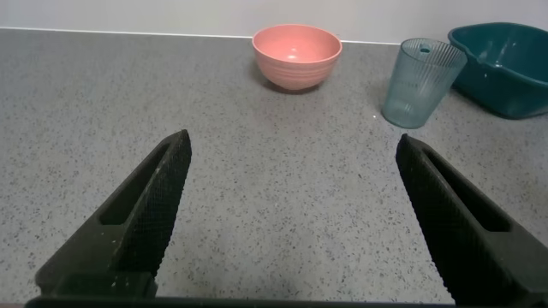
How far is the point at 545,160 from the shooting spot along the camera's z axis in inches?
14.98

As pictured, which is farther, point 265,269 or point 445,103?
point 445,103

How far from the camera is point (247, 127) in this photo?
0.407m

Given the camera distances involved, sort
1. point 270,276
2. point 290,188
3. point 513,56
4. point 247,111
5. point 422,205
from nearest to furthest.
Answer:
1. point 422,205
2. point 270,276
3. point 290,188
4. point 247,111
5. point 513,56

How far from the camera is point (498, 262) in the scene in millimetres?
66

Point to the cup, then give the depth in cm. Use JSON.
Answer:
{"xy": [420, 81], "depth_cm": 36.2}

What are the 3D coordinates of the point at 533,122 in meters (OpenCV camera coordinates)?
(0.425, -0.048, 0.439)

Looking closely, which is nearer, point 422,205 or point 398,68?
point 422,205

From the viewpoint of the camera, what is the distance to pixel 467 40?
50.2 centimetres

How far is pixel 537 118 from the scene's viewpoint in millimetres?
446

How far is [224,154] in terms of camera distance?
1.206 ft

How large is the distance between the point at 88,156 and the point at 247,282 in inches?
10.40

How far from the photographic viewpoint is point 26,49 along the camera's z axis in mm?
562

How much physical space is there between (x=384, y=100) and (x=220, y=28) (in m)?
0.392

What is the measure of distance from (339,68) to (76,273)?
550 mm

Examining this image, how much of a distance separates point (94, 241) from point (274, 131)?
1.130ft

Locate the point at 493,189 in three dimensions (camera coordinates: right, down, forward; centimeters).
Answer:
(28.0, 4.6, 34.1)

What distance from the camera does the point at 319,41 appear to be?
501 mm
